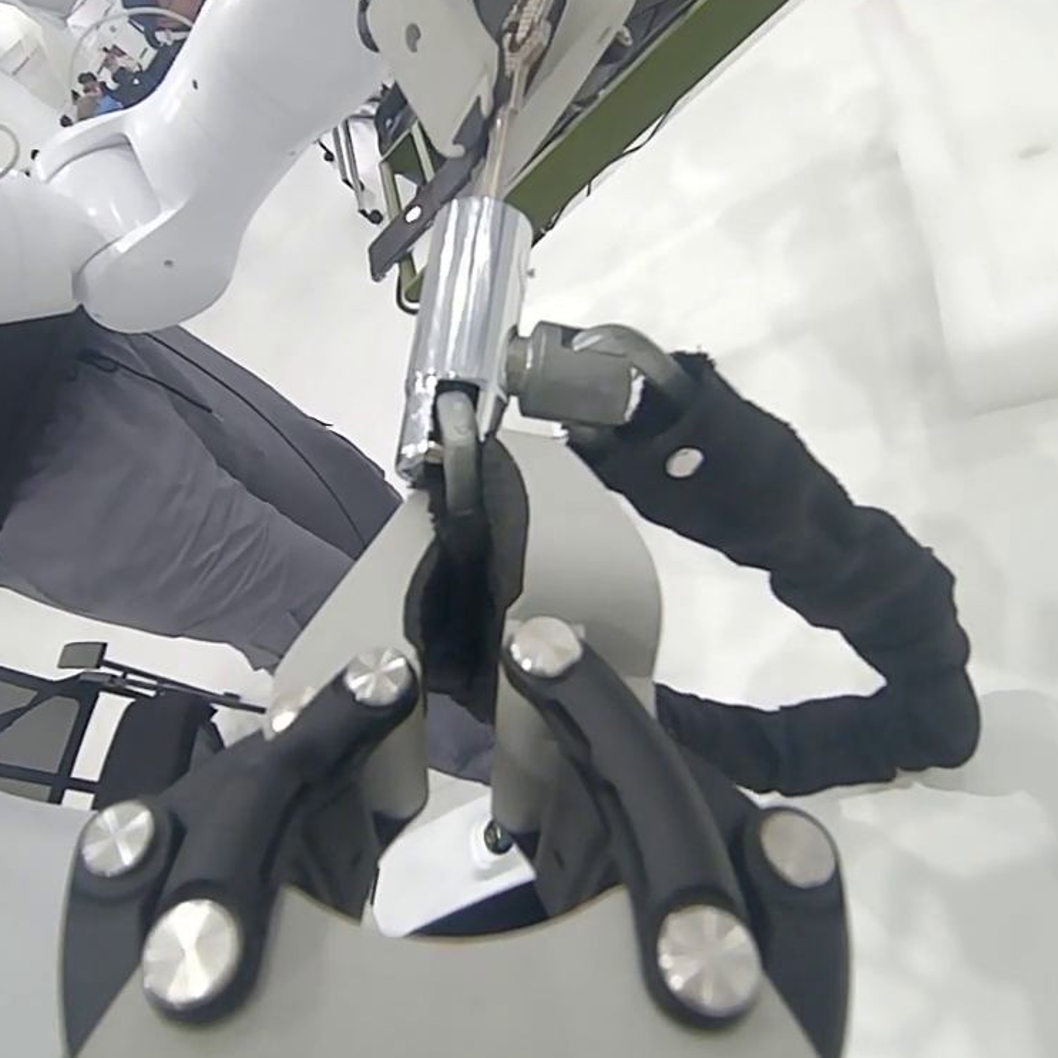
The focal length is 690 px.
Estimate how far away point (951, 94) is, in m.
0.343
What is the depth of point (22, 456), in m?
0.683
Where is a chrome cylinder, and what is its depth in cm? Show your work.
Location: (479, 262)
Edge pixels: (415, 333), (506, 349)
Size in pixels = √((506 − 415)² + (349 − 333)²) = 92 px
Real size ≈ 1.7 cm
Depth = focal length × real size ÷ size in pixels = 690 × 1.7 ÷ 92 = 12.8 cm
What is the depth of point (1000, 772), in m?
0.241
